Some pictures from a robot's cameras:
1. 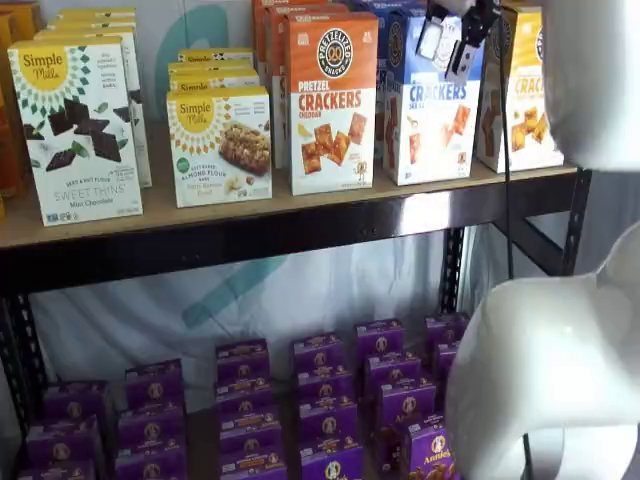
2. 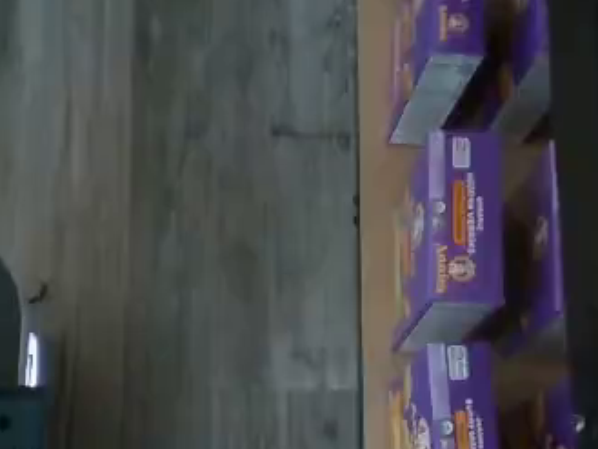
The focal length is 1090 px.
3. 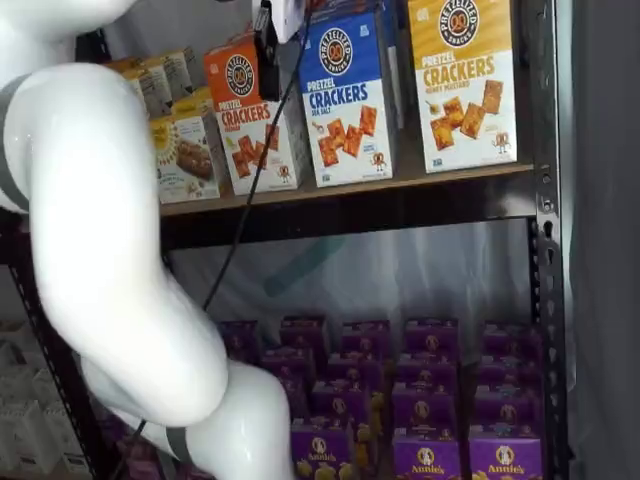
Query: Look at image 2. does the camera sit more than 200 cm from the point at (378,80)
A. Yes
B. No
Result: B.
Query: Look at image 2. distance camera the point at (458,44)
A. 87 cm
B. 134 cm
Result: A.
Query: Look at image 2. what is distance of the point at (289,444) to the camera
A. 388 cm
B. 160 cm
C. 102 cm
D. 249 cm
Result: C.
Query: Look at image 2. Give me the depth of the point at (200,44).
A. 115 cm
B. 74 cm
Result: A.
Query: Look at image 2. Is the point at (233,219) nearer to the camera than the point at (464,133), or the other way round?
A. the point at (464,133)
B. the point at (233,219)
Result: A.
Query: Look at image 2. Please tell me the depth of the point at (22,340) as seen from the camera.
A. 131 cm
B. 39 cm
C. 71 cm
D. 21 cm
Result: C.
